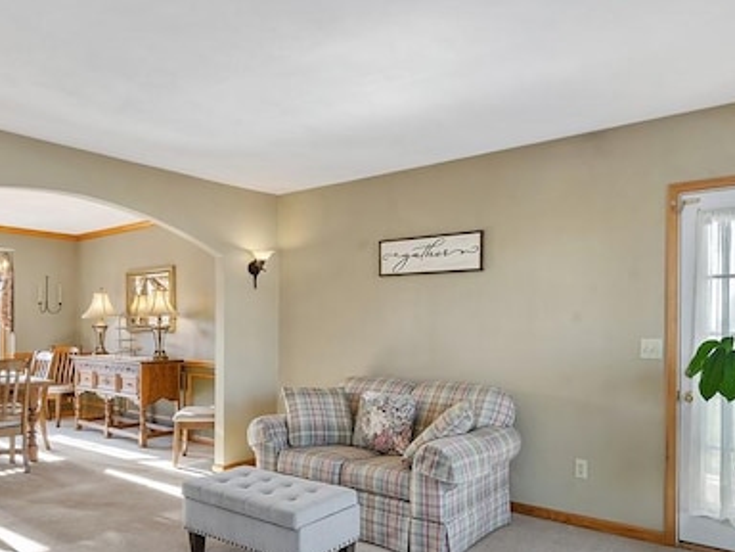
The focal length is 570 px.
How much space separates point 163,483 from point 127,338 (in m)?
3.43

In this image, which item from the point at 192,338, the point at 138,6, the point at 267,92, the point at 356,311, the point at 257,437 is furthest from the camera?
the point at 192,338

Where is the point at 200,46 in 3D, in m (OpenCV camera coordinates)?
(-0.74, -1.02, 2.76)

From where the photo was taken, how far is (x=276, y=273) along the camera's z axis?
561cm

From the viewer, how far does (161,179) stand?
4833mm

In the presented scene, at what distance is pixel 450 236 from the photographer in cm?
432

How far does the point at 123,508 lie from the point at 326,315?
218cm

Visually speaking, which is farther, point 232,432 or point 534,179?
point 232,432

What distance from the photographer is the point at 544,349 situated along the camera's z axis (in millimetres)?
3765

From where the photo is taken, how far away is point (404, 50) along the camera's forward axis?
107 inches

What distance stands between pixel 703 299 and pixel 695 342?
0.25 m

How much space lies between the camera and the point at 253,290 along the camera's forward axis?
17.7 feet

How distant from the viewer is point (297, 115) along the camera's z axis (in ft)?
11.7

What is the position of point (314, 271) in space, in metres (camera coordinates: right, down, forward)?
(-0.46, -0.03, 5.31)

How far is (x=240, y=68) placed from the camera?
297 cm

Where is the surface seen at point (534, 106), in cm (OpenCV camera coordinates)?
(97, -96, 331)

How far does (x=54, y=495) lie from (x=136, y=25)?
349cm

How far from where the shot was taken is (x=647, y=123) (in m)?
3.48

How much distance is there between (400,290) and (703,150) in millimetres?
2330

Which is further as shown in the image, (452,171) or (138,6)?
(452,171)

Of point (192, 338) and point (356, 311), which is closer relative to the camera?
point (356, 311)

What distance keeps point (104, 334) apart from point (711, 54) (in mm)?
7479

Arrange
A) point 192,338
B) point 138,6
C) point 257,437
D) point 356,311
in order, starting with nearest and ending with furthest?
point 138,6
point 257,437
point 356,311
point 192,338
